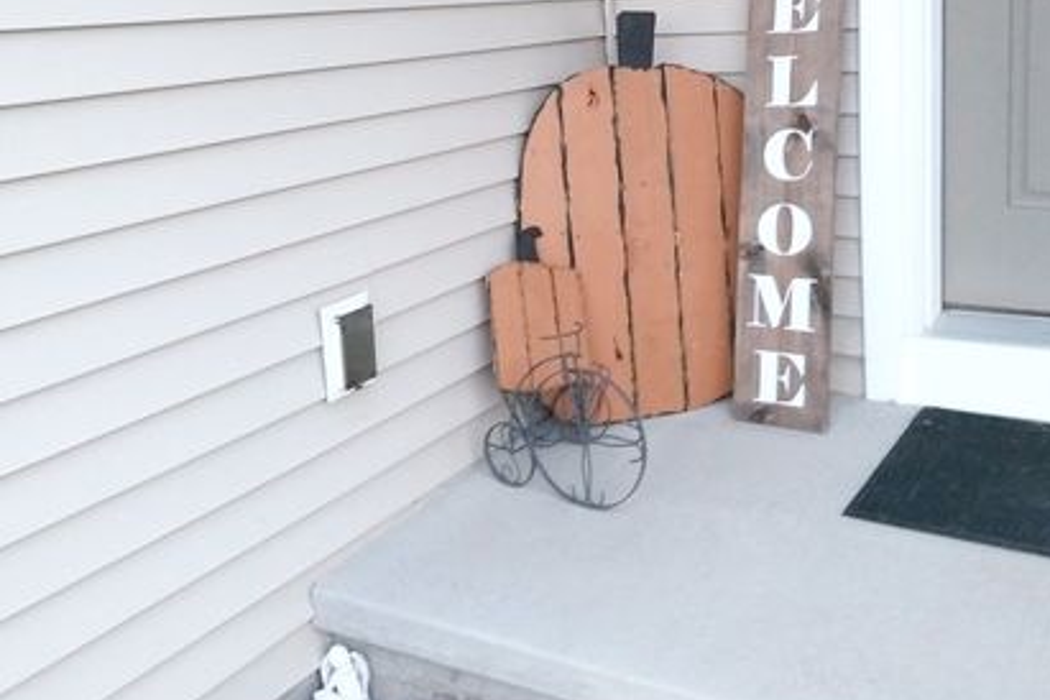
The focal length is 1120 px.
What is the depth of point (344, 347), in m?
1.938
